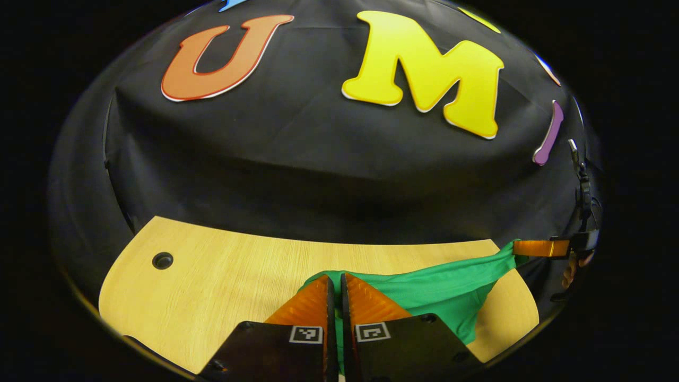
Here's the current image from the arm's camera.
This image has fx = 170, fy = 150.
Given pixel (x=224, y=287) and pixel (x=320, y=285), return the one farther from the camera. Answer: Pixel (x=224, y=287).
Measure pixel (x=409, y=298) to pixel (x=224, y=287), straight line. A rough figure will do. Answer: ~28 centimeters.
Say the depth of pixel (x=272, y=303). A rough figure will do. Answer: ~19 centimeters.
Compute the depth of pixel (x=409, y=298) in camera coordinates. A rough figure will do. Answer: ~16 centimeters.
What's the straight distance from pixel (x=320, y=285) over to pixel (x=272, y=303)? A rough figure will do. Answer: ~17 centimeters.
